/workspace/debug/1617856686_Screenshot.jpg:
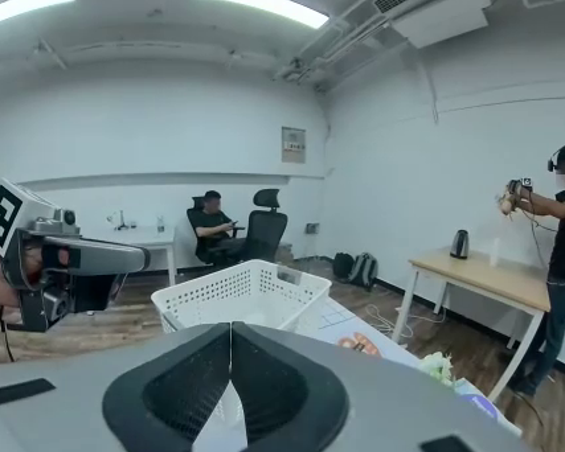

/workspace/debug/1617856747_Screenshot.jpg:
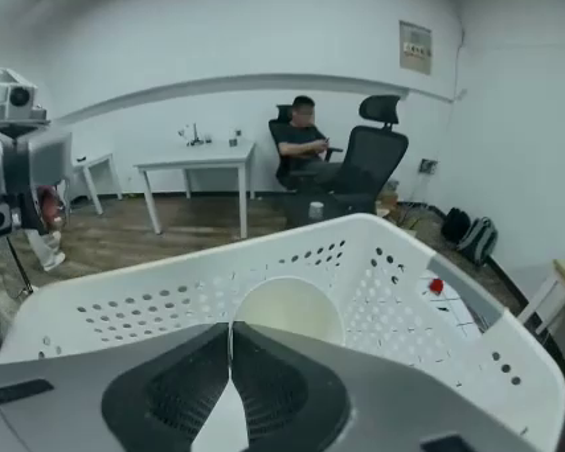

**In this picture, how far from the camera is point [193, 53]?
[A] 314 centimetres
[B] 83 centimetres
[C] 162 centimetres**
[C] 162 centimetres

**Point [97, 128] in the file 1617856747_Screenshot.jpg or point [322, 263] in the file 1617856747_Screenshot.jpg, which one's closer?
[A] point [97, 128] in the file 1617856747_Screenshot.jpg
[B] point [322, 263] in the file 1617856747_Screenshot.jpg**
[B] point [322, 263] in the file 1617856747_Screenshot.jpg

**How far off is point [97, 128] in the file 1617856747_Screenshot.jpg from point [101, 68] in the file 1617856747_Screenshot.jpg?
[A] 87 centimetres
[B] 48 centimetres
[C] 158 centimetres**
[A] 87 centimetres

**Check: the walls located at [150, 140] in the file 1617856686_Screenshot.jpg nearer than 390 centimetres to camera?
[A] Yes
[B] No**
[A] Yes

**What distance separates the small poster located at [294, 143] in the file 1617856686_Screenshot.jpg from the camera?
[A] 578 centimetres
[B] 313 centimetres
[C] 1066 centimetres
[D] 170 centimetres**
[B] 313 centimetres

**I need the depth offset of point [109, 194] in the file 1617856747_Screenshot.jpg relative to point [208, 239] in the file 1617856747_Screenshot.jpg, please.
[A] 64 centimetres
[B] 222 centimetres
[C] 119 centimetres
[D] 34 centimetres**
[A] 64 centimetres

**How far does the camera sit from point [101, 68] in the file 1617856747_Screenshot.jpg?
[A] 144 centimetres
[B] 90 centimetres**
[A] 144 centimetres

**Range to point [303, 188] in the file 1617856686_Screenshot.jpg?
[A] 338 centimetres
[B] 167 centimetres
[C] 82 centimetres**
[A] 338 centimetres

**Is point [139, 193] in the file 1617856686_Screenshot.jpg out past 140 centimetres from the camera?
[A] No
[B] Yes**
[B] Yes

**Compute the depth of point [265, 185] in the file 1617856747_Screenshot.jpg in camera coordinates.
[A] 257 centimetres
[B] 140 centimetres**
[A] 257 centimetres

